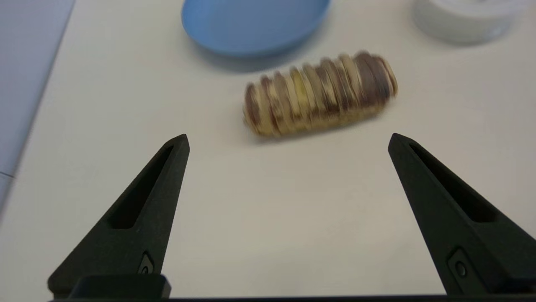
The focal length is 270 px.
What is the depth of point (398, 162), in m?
0.112
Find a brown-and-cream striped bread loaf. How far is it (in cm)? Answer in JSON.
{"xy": [320, 92], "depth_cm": 24.9}
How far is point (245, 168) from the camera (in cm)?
26.8
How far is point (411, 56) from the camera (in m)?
0.302
